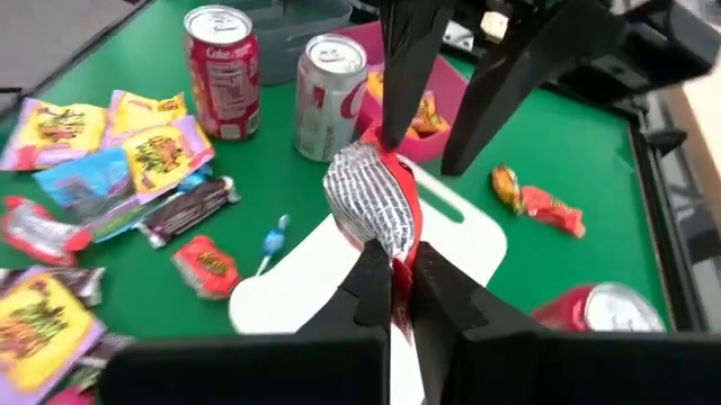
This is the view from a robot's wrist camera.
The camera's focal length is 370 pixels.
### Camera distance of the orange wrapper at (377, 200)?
It's 112mm away.

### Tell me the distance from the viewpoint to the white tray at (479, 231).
Around 314mm.

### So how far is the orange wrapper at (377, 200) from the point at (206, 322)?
Estimated: 249mm.

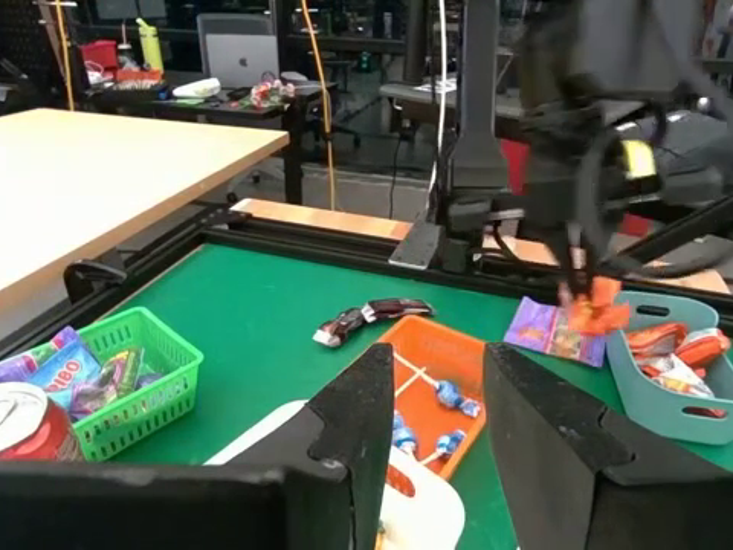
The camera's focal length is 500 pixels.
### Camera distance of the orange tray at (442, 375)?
It's 461mm away.

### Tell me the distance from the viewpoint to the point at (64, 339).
Around 406mm.

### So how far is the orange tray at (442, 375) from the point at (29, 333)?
Estimated: 404mm.

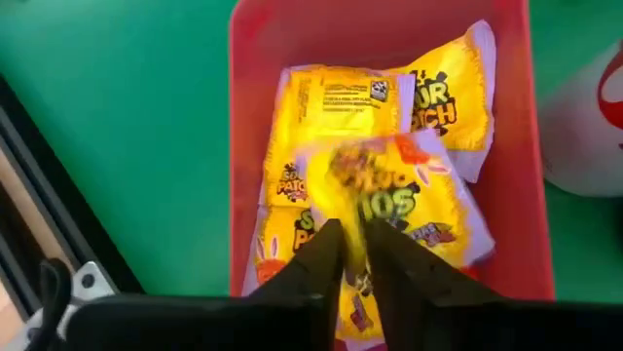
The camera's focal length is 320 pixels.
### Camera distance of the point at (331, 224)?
It's 98mm away.

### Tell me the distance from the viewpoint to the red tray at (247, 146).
Around 152mm.

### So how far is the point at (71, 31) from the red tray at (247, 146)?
Estimated: 227mm.

